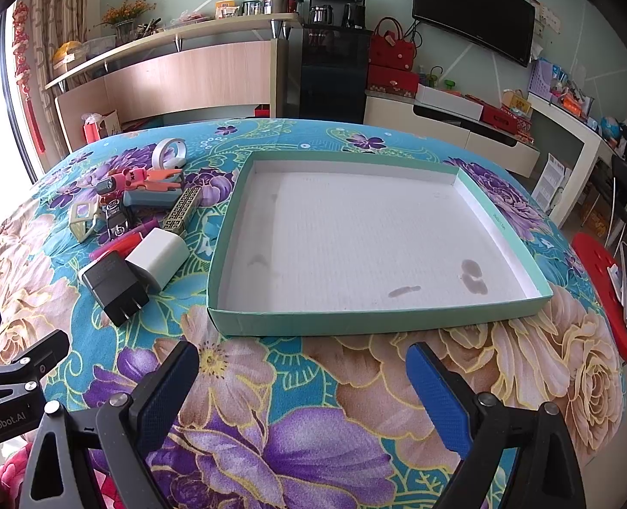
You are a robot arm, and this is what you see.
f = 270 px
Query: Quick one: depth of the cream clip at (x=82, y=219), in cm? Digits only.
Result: 21.1
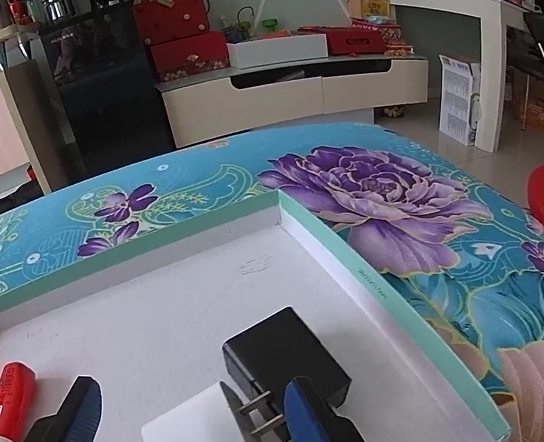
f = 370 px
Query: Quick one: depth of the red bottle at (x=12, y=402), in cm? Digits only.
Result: 14.4
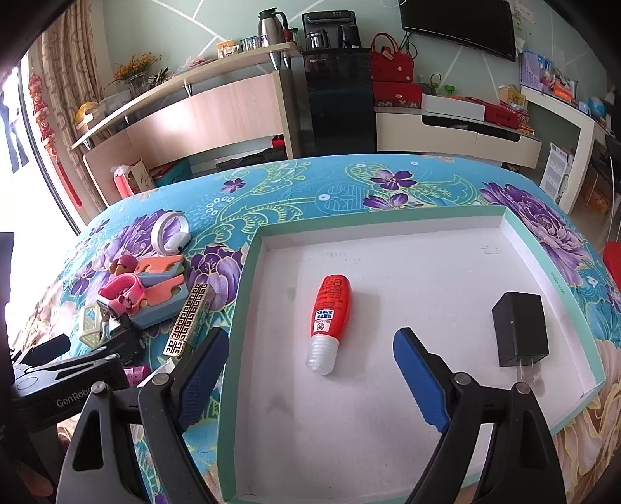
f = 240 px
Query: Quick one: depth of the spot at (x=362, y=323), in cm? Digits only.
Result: 17.5
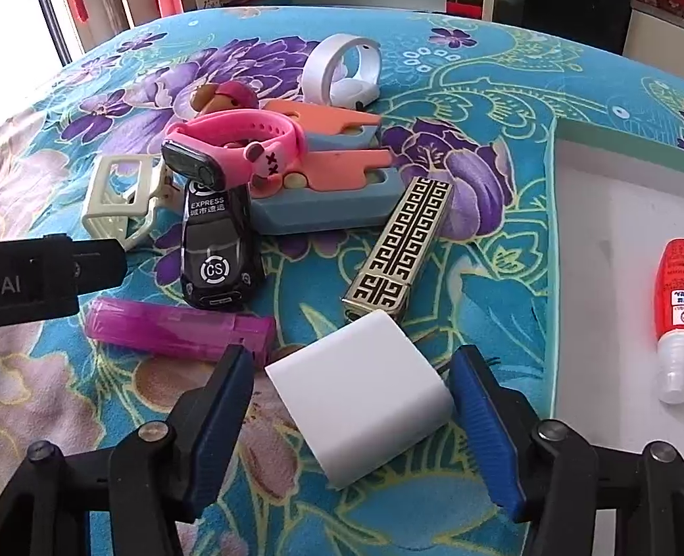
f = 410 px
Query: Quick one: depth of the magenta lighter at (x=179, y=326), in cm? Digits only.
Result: 14.4
